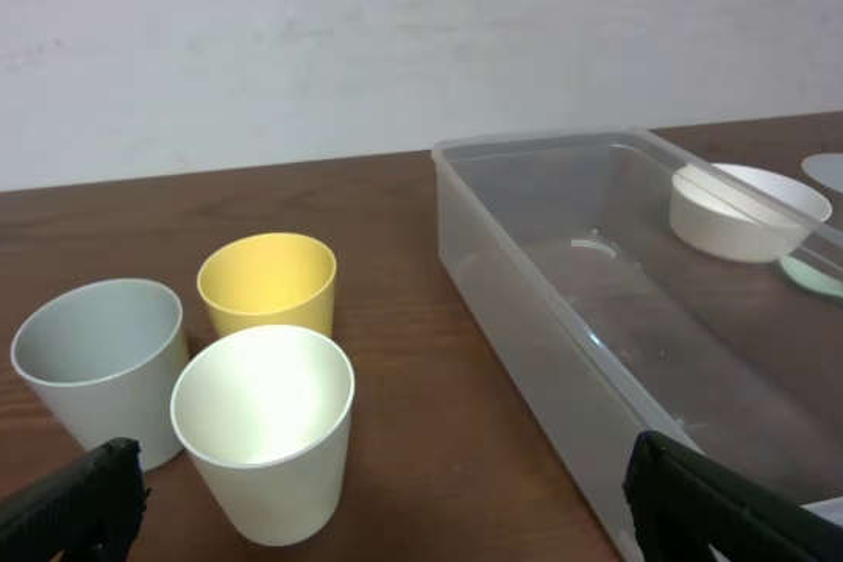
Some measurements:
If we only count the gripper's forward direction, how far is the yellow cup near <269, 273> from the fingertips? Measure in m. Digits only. 0.215
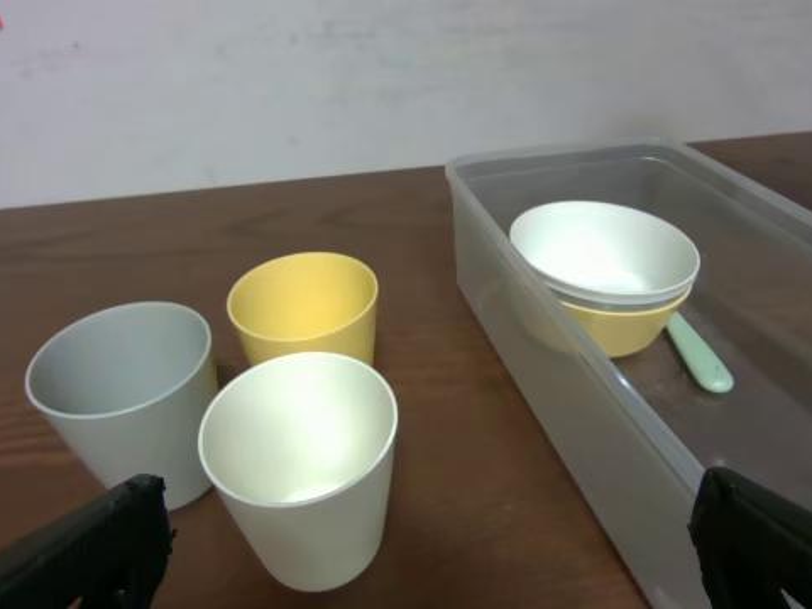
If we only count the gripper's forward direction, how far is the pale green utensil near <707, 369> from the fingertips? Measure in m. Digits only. 0.216
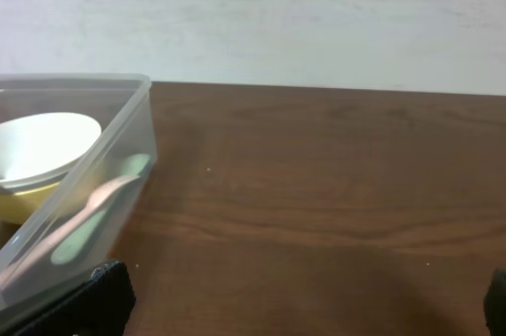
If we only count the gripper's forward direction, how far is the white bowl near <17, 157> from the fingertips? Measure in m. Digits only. 0.253
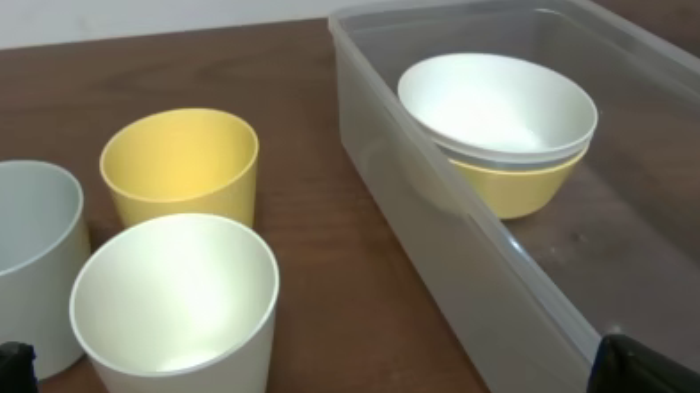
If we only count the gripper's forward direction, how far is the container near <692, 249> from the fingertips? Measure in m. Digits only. 0.212
